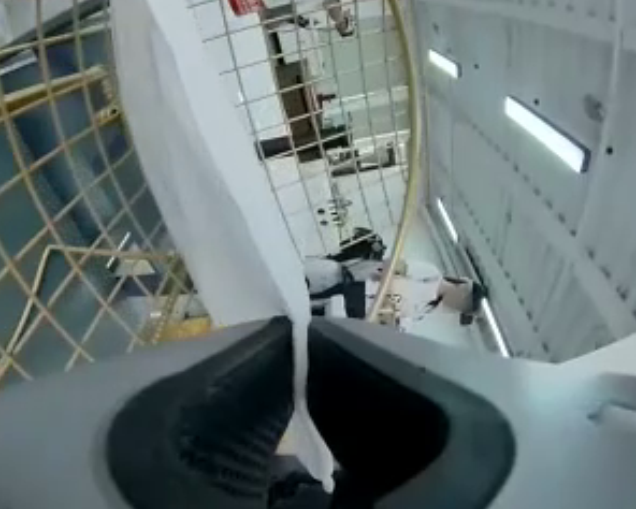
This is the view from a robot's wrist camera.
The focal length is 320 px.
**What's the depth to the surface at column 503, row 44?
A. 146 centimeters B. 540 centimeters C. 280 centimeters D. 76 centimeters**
C. 280 centimeters

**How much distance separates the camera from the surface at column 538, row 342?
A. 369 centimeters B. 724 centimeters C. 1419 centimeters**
A. 369 centimeters

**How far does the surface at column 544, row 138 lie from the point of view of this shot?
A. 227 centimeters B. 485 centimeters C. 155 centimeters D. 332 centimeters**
A. 227 centimeters

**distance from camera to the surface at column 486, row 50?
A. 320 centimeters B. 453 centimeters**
A. 320 centimeters

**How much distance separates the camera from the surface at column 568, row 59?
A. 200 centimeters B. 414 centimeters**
A. 200 centimeters

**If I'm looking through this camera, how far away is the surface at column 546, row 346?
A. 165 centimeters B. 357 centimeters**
B. 357 centimeters

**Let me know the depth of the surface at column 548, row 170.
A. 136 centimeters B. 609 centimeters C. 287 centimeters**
C. 287 centimeters

